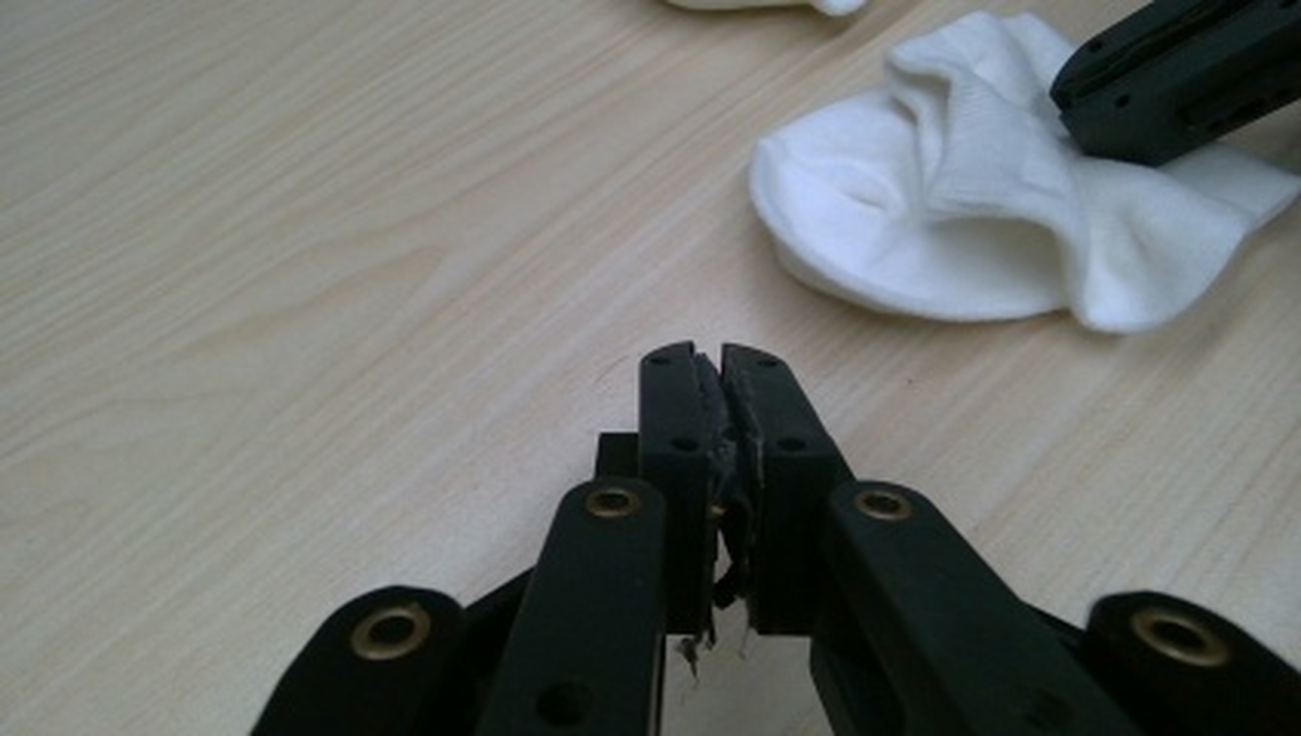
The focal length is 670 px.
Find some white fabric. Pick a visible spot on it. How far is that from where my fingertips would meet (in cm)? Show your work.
Where the fingertips would meet: pixel (707, 412), depth ≈ 11.4 cm
White fabric: pixel (940, 213), depth ≈ 13.7 cm
Ahead = object depth − fingertip depth = 13.7 − 11.4 = 2.3 cm
Right of the fingertips ≈ 5.0 cm
Down from the fingertips ≈ -4.0 cm
Distance = √(ahead² + right² + down²) = √(2.3² + 5.0² + (-4.0)²) = 6.8 cm
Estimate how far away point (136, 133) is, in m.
0.213
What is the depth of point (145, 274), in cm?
17.8
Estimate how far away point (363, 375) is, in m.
0.153
